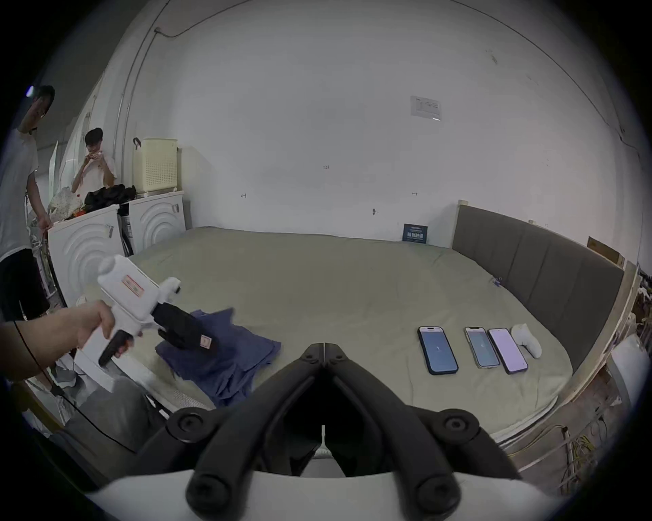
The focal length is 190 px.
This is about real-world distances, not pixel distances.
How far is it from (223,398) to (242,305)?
1.000ft

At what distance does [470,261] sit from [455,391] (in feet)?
2.596

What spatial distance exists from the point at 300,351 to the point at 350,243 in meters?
0.838

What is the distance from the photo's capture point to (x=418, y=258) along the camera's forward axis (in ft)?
2.988

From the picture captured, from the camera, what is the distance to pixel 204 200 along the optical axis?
4.616 feet

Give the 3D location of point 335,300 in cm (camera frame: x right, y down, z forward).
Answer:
(2.8, 11.8, 56.5)

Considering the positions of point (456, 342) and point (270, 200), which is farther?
point (270, 200)

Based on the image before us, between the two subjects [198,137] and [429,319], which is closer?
[429,319]

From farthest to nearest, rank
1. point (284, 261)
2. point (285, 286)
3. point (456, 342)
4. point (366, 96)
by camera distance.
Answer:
point (366, 96) > point (284, 261) > point (285, 286) > point (456, 342)

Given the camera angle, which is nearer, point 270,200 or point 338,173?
point 338,173

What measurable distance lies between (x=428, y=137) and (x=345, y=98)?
0.616 metres

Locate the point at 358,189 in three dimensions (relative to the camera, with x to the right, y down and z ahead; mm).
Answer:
(215, -475, 1217)

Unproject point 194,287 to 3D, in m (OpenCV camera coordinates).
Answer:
(-0.465, 0.093, 0.574)

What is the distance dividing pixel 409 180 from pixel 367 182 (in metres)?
0.287

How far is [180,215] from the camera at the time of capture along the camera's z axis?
131.3 centimetres

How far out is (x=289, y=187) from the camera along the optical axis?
1.276 meters

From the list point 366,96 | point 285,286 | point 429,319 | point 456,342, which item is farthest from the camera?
point 366,96

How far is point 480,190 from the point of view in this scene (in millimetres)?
1049

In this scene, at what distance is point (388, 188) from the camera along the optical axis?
1.182m

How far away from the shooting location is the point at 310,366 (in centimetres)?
8.2

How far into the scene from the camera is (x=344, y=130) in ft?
3.556

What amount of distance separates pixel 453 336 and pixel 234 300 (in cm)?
62.1

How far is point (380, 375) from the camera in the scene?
32.7cm
